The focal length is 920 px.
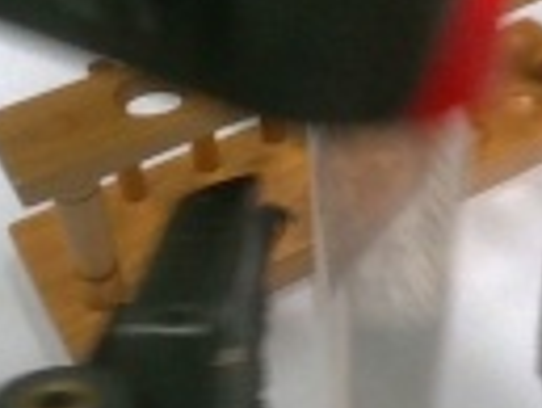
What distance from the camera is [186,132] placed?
0.26 m

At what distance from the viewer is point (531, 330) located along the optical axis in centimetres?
29.6

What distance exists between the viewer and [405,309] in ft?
0.28

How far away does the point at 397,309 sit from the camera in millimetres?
86

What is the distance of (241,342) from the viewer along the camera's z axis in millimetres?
95

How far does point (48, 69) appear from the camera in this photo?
1.397ft
